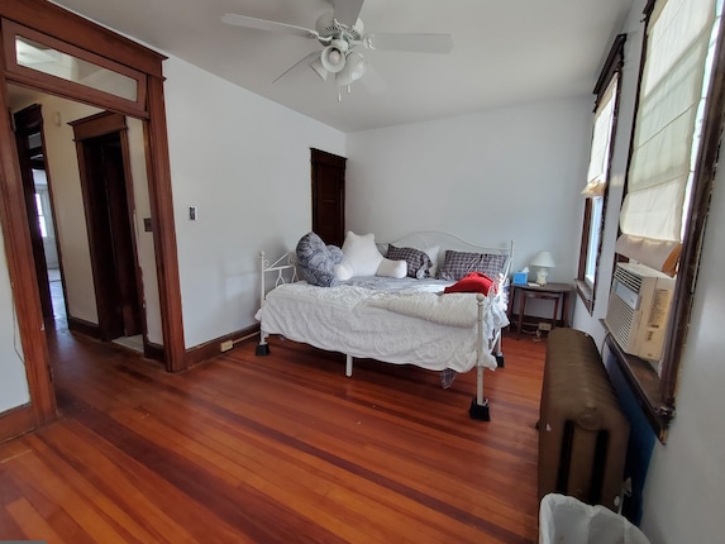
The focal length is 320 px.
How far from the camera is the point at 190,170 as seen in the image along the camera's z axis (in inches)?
102

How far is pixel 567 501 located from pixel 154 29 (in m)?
3.20

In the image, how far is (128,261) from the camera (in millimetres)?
3214

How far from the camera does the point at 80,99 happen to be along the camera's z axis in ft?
6.31

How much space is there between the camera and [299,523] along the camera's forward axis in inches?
52.6

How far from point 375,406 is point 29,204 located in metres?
4.35

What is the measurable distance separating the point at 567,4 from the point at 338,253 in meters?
2.42

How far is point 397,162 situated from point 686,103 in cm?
334

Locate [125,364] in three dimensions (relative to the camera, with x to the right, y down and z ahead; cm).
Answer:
(-204, 80, 270)

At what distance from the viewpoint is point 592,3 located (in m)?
1.81

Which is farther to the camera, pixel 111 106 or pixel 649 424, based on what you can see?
pixel 111 106

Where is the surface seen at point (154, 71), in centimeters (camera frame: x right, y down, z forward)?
(-150, -145, 226)

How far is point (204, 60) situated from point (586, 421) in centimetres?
320

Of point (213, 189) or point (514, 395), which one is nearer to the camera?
point (514, 395)

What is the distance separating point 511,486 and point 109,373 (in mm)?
2942

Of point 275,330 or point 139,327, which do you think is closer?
point 275,330

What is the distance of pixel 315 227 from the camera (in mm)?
4145

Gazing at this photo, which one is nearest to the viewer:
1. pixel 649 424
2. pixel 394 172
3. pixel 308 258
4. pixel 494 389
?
pixel 649 424

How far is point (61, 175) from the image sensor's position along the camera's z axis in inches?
122

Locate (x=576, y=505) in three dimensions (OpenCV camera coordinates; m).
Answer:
(0.66, 0.72, 1.02)

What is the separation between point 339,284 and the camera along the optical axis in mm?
2941

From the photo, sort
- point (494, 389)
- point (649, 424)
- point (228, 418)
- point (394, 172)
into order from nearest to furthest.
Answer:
point (649, 424), point (228, 418), point (494, 389), point (394, 172)

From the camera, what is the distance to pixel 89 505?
1.38m
